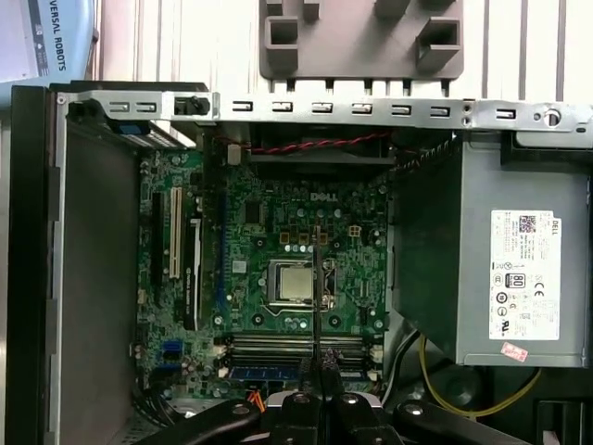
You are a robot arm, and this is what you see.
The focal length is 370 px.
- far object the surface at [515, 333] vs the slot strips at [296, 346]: The slot strips at [296, 346]
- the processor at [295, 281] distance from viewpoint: 35.5 cm
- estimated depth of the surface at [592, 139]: 20.6 cm
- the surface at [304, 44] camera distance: 36.8 cm
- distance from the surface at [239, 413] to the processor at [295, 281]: 24.9 cm
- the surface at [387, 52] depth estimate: 36.9 cm
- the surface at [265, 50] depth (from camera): 36.9 cm
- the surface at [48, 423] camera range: 21.0 cm
